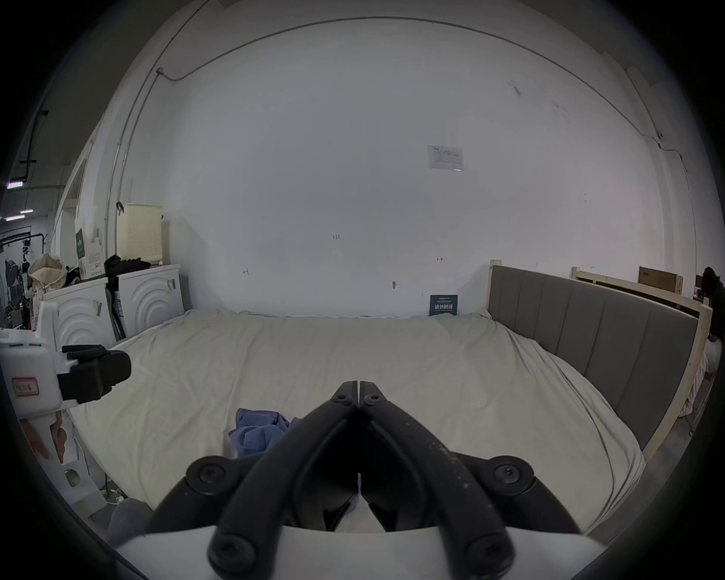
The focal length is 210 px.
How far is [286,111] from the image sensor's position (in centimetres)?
107.4

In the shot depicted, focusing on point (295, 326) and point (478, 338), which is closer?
point (478, 338)

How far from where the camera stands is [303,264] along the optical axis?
1.256 m

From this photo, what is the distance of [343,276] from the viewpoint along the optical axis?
49.24 inches

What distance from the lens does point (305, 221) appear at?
121.1cm

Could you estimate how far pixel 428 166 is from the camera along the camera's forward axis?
1.094m

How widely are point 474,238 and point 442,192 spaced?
1.094 feet

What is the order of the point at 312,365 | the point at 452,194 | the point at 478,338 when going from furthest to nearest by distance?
the point at 452,194, the point at 478,338, the point at 312,365

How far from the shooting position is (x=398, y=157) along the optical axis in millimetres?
1099

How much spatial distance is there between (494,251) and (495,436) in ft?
3.687

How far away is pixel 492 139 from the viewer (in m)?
1.006

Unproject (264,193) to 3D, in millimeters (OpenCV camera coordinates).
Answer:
(-628, -627, 1195)

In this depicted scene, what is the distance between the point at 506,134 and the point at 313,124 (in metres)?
1.307

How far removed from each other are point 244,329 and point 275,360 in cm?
38.0

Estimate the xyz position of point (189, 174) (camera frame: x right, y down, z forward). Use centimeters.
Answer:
(-141.8, -95.3, 119.8)

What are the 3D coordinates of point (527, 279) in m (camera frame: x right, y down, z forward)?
(0.697, -0.047, 0.732)

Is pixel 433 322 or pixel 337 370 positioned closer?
pixel 337 370

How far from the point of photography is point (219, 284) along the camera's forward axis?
132.9cm

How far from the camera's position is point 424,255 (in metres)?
1.193

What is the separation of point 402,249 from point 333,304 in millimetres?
520

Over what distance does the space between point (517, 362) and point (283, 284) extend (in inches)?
50.10

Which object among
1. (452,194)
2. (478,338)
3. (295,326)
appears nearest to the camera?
(478,338)

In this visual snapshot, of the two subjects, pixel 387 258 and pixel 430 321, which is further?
pixel 387 258
